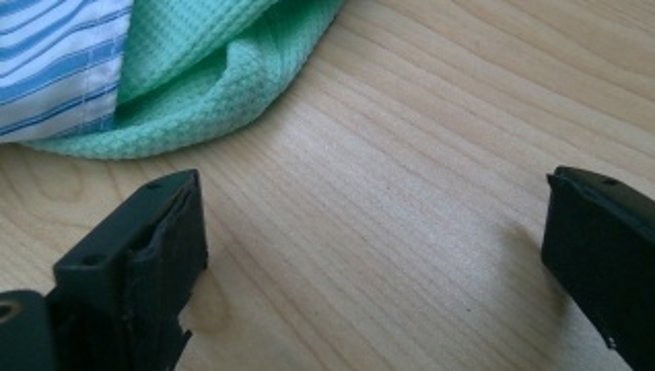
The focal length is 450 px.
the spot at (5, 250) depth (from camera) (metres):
0.108
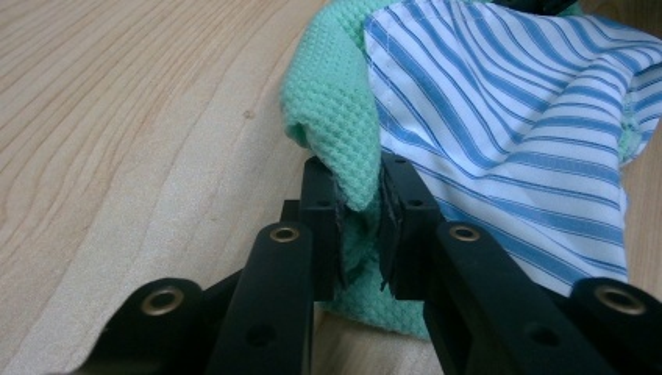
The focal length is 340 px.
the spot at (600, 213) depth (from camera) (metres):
0.100
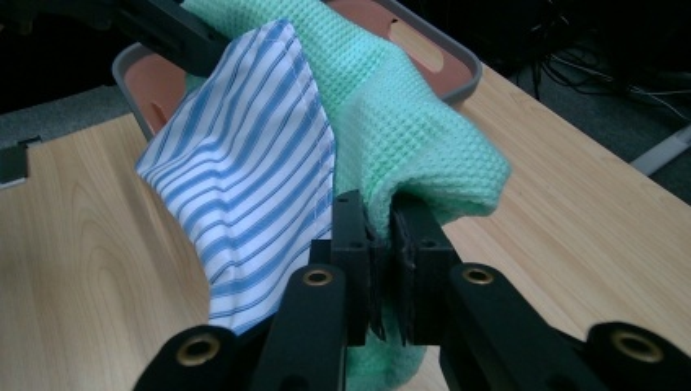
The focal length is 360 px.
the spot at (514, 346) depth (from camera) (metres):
0.052
